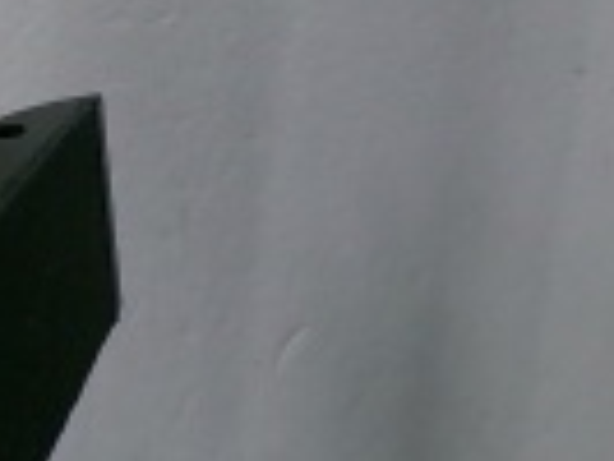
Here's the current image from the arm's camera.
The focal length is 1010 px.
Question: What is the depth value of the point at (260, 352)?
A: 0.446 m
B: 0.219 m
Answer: B

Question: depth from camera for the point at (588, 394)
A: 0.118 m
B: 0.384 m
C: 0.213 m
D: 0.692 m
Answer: C

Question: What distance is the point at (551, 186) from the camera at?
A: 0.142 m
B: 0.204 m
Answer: B

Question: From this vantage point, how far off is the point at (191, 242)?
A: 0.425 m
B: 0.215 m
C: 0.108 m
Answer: B

